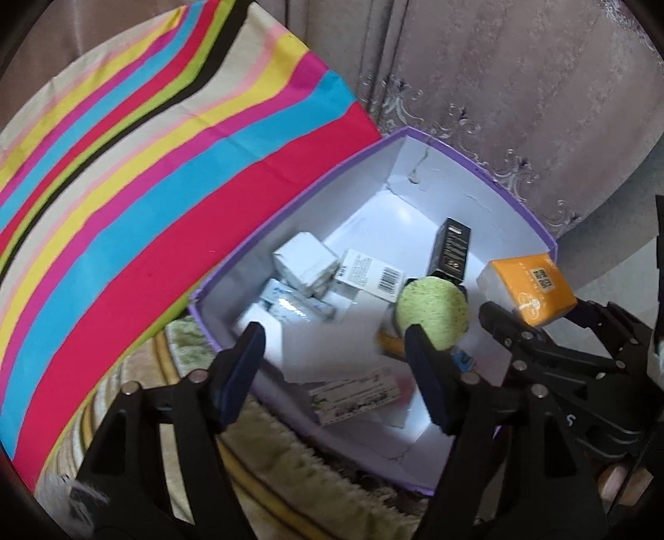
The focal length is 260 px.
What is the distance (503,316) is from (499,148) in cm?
81.3

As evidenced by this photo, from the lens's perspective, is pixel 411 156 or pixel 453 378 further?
pixel 411 156

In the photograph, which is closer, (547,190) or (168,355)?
(168,355)

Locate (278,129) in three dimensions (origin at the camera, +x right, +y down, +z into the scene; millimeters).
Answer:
(-64, -148, 258)

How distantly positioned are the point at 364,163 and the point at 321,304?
0.151 metres

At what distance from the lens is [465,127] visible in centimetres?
71.3

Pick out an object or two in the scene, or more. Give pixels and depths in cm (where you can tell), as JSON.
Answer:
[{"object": "barcoded white pack", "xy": [369, 273], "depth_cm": 25.9}, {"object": "purple-rimmed box", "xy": [490, 175]}]

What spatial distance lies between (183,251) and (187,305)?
0.146 feet

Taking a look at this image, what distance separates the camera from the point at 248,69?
0.289 metres

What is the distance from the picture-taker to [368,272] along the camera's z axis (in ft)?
0.855

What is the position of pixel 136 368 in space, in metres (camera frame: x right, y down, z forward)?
(-0.126, 0.068, 0.116)

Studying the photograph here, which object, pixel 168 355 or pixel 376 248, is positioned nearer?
pixel 168 355

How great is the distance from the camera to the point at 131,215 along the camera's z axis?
0.629ft

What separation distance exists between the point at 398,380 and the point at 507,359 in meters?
0.114

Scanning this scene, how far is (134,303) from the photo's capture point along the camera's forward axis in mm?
157

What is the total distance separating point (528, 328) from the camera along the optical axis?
10.6cm

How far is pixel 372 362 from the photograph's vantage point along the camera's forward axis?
225 mm

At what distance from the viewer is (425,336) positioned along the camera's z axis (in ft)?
0.325
